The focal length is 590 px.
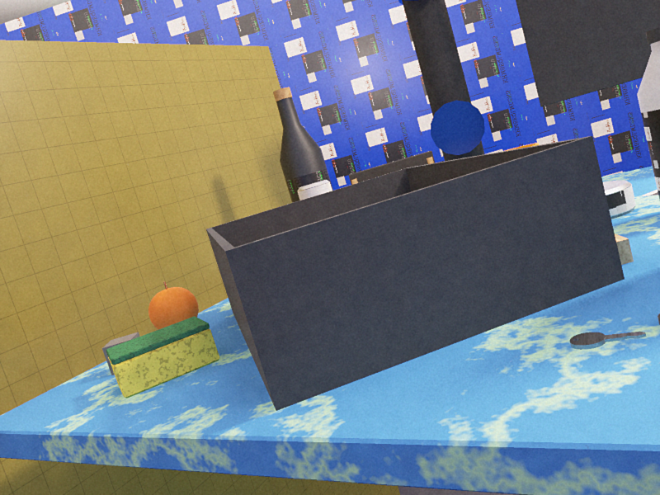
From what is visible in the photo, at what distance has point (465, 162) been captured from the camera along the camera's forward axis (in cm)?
66.8

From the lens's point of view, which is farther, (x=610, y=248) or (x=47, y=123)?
(x=47, y=123)

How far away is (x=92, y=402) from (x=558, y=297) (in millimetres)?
442

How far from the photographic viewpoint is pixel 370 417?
368 mm

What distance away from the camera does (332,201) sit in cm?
82.5

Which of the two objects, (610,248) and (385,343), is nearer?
(385,343)

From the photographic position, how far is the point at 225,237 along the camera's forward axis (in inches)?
31.26

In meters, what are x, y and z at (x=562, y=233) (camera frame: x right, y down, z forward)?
(0.183, -0.011, 0.468)

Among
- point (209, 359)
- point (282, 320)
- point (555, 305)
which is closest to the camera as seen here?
point (282, 320)

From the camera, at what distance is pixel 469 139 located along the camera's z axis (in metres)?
1.01

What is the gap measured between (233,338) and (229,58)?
75.0 centimetres

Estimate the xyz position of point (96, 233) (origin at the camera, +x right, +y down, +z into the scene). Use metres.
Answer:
(-0.355, -0.022, 0.899)

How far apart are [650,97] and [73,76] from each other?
2.597 feet

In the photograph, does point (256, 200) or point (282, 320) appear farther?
point (256, 200)

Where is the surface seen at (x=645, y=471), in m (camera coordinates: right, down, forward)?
(0.140, 0.100, 0.263)

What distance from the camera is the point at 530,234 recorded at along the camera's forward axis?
18.15 inches

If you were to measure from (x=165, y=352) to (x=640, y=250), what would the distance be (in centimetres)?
45.8

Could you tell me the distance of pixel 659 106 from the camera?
23.57 inches

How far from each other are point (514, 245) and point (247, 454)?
250 millimetres

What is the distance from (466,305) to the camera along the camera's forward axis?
0.45 metres

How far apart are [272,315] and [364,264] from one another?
0.248ft

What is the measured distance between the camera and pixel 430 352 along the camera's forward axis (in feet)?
1.47

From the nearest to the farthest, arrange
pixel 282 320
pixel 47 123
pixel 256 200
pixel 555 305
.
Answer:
pixel 282 320
pixel 555 305
pixel 47 123
pixel 256 200
